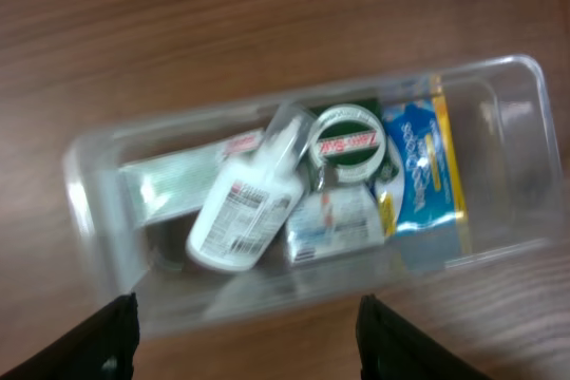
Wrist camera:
- From a fixed spot the same distance from both, which of the white bottle near <257, 189> or the container near <191, 297> would need less zoom to fill the frame?
- The container
- Centered and lined up on top of the container near <191, 297>, would the white bottle near <257, 189> extend past both ends of it?
- No
